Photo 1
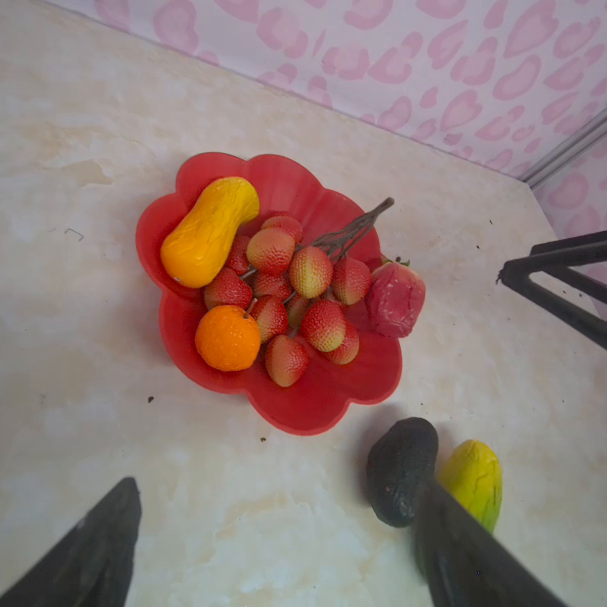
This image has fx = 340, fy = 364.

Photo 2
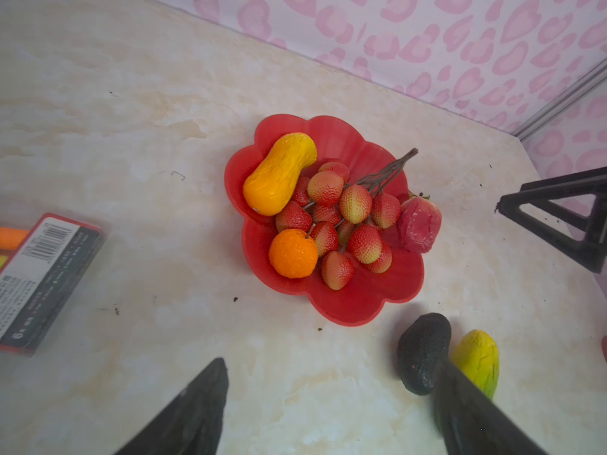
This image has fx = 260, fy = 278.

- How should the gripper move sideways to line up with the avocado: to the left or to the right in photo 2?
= right
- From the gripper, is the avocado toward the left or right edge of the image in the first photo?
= right
